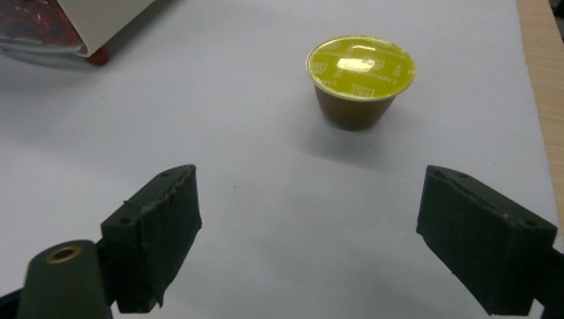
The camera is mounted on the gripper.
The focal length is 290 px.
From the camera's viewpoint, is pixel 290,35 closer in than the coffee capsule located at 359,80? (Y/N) N.
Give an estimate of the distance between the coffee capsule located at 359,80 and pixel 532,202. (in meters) 0.101
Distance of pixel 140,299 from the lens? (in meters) 0.066
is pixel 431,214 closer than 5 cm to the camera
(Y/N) N.
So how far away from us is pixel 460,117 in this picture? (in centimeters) 17.1
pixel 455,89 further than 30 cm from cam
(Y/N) N.
